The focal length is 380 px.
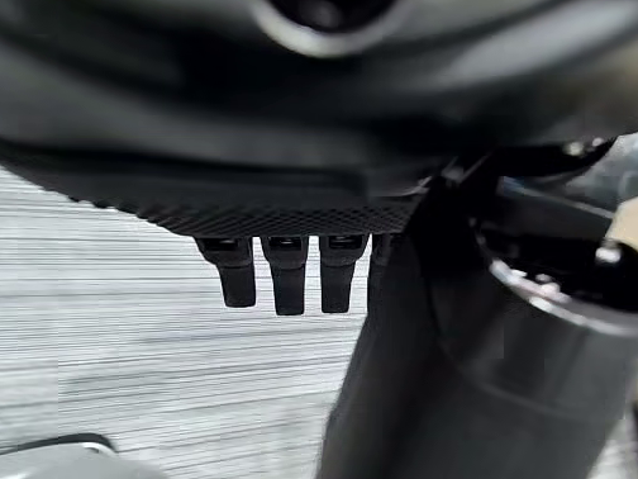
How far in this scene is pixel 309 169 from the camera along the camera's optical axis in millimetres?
62

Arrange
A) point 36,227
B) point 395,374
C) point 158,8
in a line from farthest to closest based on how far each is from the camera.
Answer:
point 36,227
point 395,374
point 158,8

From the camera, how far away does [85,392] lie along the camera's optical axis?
527mm

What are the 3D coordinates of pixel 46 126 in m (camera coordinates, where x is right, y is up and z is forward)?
(-0.038, 0.016, 0.055)

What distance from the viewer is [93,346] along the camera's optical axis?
0.55 meters

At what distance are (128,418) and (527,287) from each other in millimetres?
615

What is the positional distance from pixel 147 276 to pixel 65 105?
0.60m

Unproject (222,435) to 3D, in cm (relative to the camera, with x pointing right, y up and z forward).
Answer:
(-14.6, -29.4, 55.6)

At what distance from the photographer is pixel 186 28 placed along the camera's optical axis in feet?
0.15

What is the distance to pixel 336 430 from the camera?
3.31 inches

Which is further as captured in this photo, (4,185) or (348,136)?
(4,185)

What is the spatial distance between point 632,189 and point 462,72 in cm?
3.7

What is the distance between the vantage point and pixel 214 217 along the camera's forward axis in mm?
82

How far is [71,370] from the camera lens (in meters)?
0.53

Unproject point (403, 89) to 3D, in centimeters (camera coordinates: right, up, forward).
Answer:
(1.1, 1.9, 5.2)

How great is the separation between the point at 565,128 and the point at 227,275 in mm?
121

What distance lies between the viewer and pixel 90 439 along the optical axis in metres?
0.51

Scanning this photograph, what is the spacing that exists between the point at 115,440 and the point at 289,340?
282 millimetres

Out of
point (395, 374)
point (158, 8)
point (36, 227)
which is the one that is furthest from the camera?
point (36, 227)

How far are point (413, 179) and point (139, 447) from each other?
0.61 metres

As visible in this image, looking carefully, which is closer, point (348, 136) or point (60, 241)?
point (348, 136)

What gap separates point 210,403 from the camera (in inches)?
22.26
